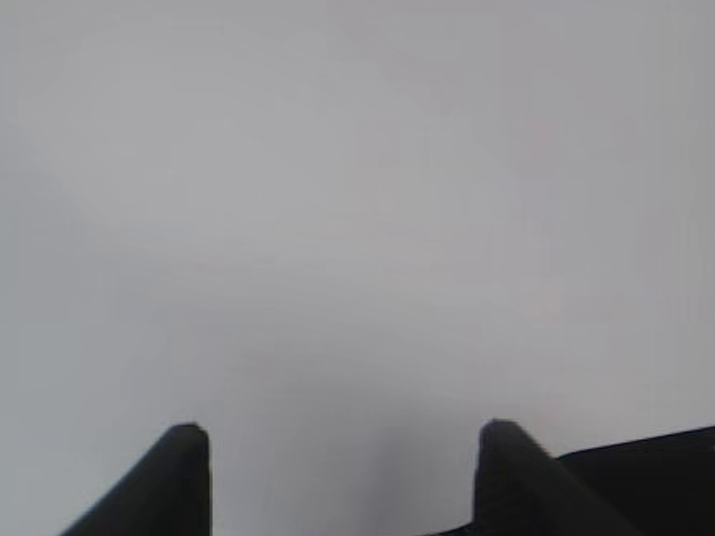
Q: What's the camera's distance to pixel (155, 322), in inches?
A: Around 13.9 inches.
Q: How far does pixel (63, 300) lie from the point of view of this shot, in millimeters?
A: Close to 350 millimeters.
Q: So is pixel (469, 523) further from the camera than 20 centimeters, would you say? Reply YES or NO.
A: YES.
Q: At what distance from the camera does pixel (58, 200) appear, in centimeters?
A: Close to 34.9 centimeters.
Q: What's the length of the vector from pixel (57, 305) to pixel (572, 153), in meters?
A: Roughly 0.242 meters.
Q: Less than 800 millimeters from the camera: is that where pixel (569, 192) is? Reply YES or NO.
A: YES.
